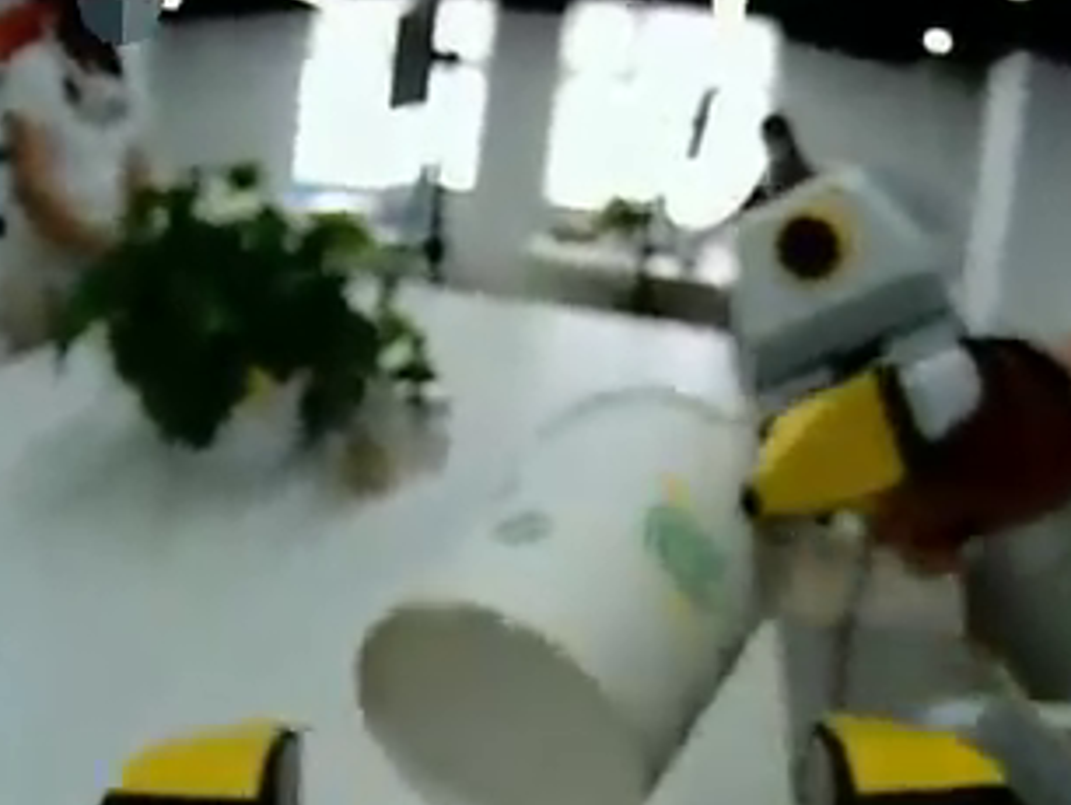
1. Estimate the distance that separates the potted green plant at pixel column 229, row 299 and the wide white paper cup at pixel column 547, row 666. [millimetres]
631
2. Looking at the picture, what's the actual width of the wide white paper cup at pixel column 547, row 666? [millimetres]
48
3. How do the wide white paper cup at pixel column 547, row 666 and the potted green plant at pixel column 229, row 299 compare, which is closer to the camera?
wide white paper cup
